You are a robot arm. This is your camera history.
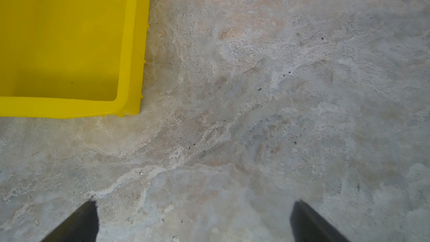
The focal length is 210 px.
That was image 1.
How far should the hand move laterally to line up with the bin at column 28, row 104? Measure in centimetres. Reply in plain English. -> Roughly 14.7 centimetres to the left for the bin at column 28, row 104.
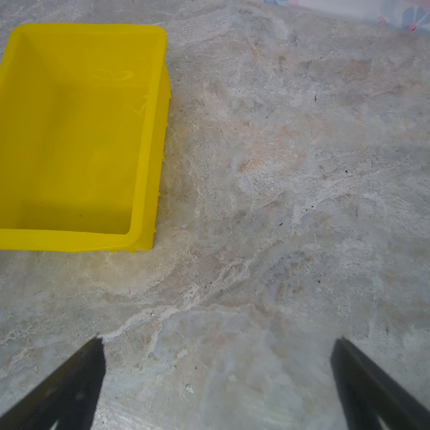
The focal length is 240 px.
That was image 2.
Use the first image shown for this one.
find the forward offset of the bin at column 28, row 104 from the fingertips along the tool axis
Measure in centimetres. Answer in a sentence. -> The bin at column 28, row 104 is 9.8 centimetres ahead.
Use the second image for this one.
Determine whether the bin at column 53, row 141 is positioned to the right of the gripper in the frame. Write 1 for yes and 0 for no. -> 0
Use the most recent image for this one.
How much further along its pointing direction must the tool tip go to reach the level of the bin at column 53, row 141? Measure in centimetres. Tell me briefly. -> Approx. 26.2 centimetres.
